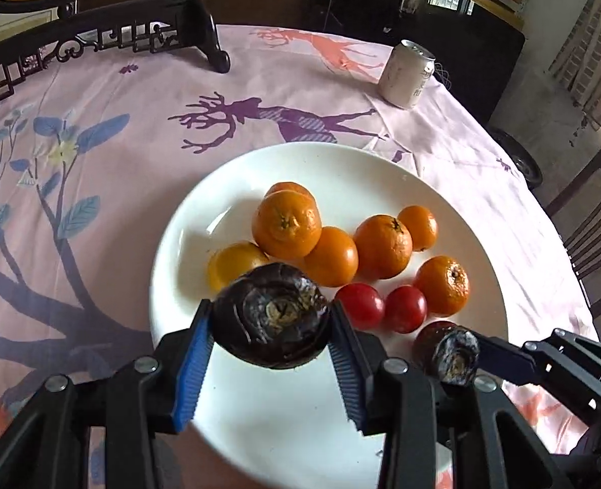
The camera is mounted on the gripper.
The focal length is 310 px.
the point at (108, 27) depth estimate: 252 mm
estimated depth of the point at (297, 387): 170 mm
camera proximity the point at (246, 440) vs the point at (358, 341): the point at (358, 341)
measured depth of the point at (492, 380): 70 mm
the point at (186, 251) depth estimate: 178 mm
